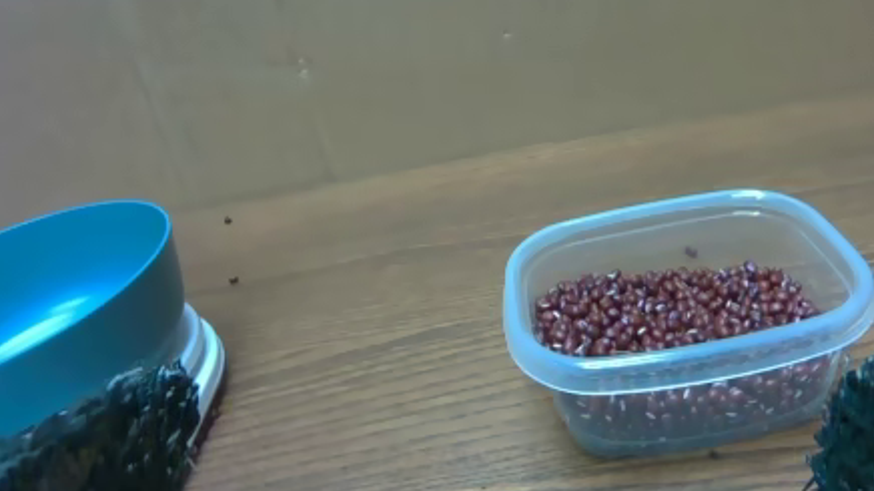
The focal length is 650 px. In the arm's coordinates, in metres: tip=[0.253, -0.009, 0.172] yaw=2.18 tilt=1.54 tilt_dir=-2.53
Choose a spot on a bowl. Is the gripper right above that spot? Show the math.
Bowl: at (43, 307)
Where the gripper would land: below the image
Offset right in the image ≈ -0.322 m
Offset up in the image ≈ 0.249 m
Image right, in the arm's axes = (cos(yaw), sin(yaw)) = (cos(2.18), sin(2.18)) = (-0.572, 0.820)
Image up, in the arm's axes = (-sin(yaw), cos(yaw)) = (-0.820, -0.572)
Move = offset right · image right + offset up · image up = -0.322 · (-0.572, 0.820) + 0.249 · (-0.820, -0.572) = (-0.020, -0.406) m
Goal = tip + move = (0.253, -0.009) + (-0.020, -0.406) = (0.233, -0.415) m
Distance to move = √((-0.020)² + (-0.406)²) = 0.406 m
Lined up (within 0.02 m)? 0.406 ≥ 0.02, so no
